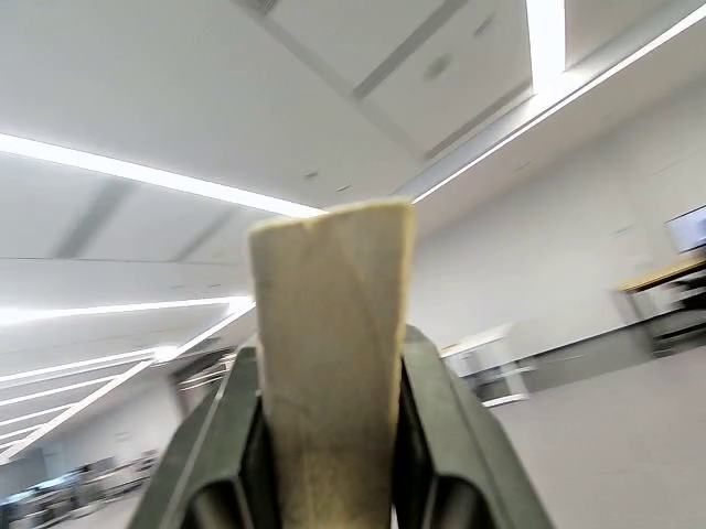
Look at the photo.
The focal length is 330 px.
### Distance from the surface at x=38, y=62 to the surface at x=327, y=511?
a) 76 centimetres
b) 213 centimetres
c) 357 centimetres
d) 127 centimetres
b

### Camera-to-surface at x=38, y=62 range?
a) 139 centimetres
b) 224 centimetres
a

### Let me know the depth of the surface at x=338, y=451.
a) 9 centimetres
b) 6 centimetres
b

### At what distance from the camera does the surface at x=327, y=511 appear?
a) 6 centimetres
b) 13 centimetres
a

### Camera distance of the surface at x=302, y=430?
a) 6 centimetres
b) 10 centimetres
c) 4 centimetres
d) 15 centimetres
a

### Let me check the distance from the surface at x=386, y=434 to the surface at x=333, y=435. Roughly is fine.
1 centimetre

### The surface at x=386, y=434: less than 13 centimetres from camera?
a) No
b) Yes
b

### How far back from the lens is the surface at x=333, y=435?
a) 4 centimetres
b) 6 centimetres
b

